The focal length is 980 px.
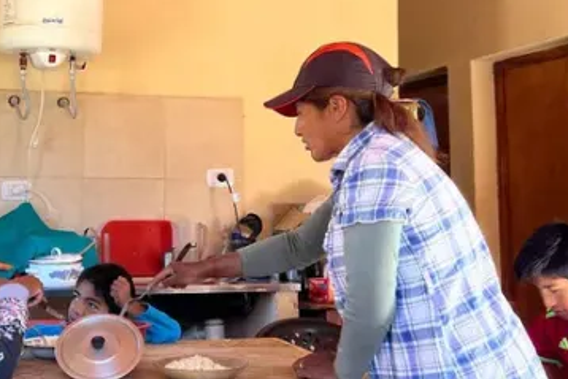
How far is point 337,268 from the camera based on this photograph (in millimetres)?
1752

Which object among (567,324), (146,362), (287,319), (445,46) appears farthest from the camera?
(445,46)

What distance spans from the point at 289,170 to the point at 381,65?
7.52 ft

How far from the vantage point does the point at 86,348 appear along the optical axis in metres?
1.81

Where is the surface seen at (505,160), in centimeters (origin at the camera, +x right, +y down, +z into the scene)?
(108, -15, 500)

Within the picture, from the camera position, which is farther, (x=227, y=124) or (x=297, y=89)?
(x=227, y=124)

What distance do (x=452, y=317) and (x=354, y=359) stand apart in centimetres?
18

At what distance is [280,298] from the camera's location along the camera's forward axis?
137 inches

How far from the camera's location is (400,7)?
18.4 feet

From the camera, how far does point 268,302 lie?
140 inches

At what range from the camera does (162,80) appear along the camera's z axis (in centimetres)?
398

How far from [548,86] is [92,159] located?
2.24m

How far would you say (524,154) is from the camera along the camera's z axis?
4952 millimetres

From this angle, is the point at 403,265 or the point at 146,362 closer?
the point at 403,265

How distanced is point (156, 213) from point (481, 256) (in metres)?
2.33

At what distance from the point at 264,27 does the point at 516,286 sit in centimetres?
187

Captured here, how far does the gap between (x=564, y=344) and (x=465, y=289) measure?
0.93 meters

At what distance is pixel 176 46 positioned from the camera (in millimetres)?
4003

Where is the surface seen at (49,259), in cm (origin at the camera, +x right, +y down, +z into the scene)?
(-81, 24, 333)

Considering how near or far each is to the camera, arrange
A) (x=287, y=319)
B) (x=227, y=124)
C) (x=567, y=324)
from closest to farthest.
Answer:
(x=567, y=324) → (x=287, y=319) → (x=227, y=124)

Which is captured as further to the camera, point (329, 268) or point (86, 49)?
point (86, 49)

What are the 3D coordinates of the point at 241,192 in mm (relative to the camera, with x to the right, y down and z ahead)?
(-177, 13, 4083)

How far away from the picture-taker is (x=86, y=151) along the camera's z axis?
12.5 ft
